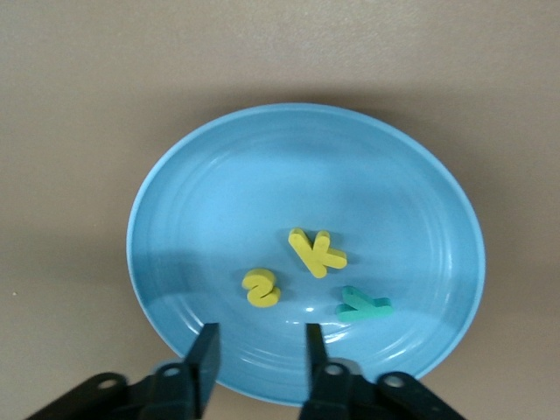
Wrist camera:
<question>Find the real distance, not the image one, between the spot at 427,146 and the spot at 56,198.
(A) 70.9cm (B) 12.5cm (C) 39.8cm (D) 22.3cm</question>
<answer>(D) 22.3cm</answer>
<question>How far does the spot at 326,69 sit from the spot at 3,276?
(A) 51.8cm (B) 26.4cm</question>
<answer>(B) 26.4cm</answer>
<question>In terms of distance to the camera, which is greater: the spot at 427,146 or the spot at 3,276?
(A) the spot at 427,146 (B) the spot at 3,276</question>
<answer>(B) the spot at 3,276</answer>
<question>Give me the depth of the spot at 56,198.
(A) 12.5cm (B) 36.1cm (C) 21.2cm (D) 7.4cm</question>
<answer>(C) 21.2cm</answer>
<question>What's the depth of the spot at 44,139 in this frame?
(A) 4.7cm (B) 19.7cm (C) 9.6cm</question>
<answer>(B) 19.7cm</answer>
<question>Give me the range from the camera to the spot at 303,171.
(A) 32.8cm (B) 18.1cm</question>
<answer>(B) 18.1cm</answer>
